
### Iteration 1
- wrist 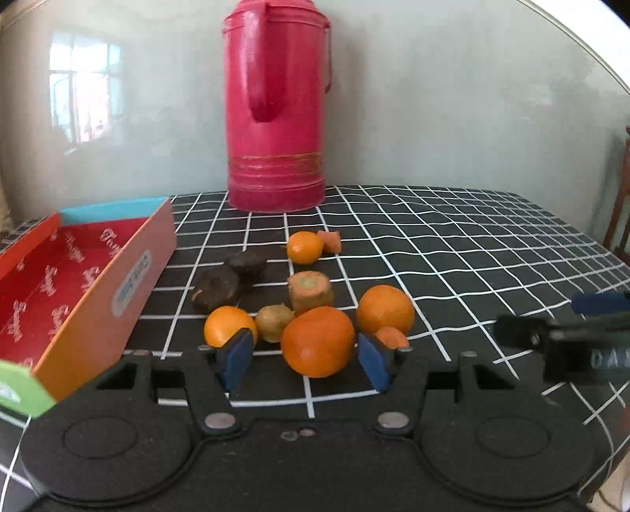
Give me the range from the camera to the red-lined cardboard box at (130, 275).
18.6 cm
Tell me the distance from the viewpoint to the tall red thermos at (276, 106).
31.6 cm
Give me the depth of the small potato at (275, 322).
17.5 cm
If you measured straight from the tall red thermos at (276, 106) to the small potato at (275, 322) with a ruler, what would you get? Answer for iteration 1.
26.7 cm

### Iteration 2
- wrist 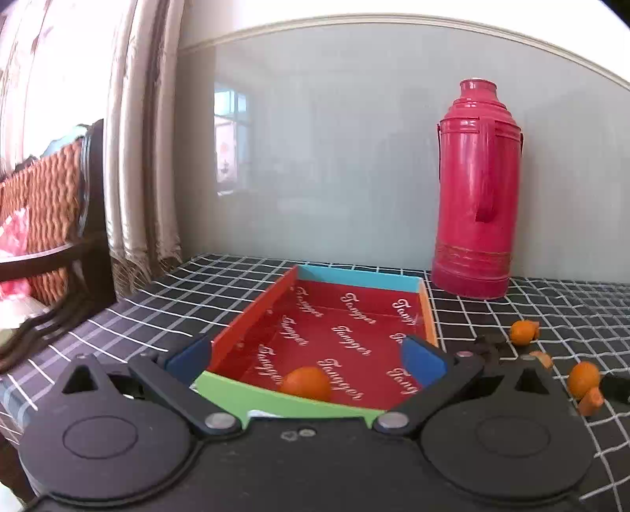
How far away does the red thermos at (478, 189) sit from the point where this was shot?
35.7 cm
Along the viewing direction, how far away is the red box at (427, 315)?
26.2 cm
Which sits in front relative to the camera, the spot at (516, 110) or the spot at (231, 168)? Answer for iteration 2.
the spot at (516, 110)
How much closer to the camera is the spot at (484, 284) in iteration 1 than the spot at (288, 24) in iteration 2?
24.7 cm
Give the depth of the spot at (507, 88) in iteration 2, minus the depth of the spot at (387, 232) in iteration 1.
7.8 cm
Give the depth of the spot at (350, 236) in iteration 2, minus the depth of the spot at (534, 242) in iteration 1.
25.6 cm
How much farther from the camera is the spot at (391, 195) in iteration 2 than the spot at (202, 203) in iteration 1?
12.4 cm
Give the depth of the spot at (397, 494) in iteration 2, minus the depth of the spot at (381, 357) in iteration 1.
-6.1 cm
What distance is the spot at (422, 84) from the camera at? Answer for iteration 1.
44.8 cm
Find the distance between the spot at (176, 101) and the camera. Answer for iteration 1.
41.5 cm
